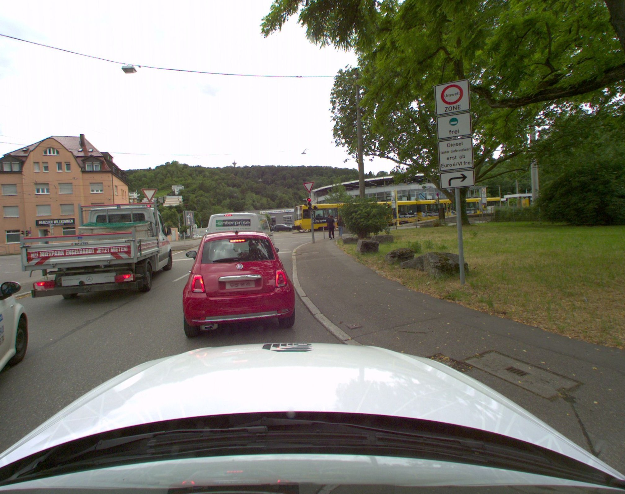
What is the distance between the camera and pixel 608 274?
6098 mm

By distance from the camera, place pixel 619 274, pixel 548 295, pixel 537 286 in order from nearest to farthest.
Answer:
pixel 548 295
pixel 537 286
pixel 619 274

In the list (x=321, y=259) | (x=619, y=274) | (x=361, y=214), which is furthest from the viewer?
(x=361, y=214)

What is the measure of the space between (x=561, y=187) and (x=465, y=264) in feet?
62.3

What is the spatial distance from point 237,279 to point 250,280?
0.20 m

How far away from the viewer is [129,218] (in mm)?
8295

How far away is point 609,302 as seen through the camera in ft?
15.6

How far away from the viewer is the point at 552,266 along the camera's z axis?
7.24m

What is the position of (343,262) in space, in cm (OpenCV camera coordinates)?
(100, 49, 1053)

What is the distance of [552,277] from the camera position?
19.8 feet

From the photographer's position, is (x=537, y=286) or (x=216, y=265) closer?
(x=216, y=265)

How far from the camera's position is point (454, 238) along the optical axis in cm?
1496

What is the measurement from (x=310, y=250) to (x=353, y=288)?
7782 millimetres

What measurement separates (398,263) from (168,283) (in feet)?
21.7

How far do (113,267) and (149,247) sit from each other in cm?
123

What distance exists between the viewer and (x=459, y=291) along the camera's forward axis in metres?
5.86

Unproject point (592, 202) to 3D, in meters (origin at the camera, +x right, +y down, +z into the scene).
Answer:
(16.80, -2.73, 19.90)

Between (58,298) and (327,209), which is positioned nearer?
(58,298)

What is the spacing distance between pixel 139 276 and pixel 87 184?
159 feet

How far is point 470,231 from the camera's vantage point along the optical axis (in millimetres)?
18904

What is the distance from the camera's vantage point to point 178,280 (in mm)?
8789

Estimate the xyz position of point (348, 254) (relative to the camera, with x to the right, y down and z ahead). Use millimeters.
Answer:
(1354, 269, 12262)
